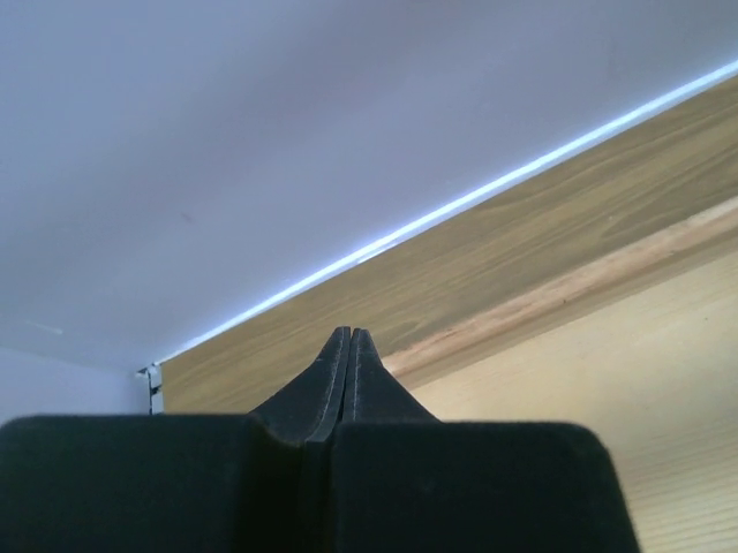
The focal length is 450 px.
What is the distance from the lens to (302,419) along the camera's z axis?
0.076 metres

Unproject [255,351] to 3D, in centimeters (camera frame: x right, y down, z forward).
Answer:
(-10.5, 6.3, 40.5)

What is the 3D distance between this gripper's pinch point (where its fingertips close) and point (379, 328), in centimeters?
21.4

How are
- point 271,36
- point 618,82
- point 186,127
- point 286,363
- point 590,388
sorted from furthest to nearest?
1. point 286,363
2. point 618,82
3. point 590,388
4. point 186,127
5. point 271,36

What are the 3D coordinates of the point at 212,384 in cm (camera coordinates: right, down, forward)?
(-14.7, 9.4, 41.4)

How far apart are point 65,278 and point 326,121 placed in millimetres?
225

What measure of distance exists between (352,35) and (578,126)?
19.8 centimetres

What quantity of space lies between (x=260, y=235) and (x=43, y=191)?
140 mm

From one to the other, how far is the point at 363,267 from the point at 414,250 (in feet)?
0.154

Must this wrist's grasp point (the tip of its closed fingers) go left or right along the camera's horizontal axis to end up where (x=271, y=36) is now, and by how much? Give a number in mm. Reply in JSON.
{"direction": "left", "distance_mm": 43}

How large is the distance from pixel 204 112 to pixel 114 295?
195mm

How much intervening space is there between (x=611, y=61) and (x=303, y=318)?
0.300 metres

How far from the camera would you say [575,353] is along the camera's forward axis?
295mm

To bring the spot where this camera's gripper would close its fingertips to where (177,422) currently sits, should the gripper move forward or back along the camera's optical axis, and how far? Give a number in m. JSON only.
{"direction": "back", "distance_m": 0.115}

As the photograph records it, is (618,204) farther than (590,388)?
Yes

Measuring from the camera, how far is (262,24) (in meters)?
0.213

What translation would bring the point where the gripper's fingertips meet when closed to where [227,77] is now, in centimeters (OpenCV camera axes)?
(-6.8, -12.4, 8.3)

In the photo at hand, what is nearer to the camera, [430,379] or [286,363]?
[430,379]

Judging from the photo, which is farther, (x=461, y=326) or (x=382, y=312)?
(x=382, y=312)

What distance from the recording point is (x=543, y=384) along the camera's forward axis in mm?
297

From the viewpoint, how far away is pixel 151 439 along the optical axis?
33 millimetres

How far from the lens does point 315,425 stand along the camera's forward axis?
0.237 feet

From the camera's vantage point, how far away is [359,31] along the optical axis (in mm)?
232

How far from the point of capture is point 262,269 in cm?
38.9

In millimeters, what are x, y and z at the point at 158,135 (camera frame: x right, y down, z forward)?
(-118, -81, 248)

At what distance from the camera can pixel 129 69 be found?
213 mm

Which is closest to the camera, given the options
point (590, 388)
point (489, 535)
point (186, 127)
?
point (489, 535)
